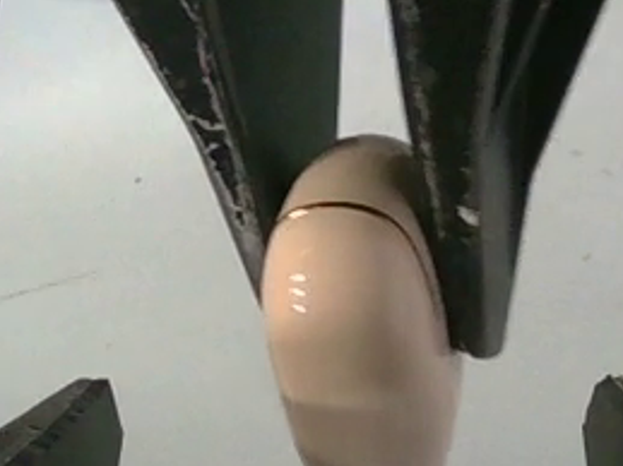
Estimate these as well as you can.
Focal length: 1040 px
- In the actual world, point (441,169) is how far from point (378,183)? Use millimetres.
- 10mm
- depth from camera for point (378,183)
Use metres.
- 0.141m
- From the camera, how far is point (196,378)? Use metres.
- 0.440m
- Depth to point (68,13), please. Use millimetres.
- 506mm
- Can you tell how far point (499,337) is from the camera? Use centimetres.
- 15.6cm
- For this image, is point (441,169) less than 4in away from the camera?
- no
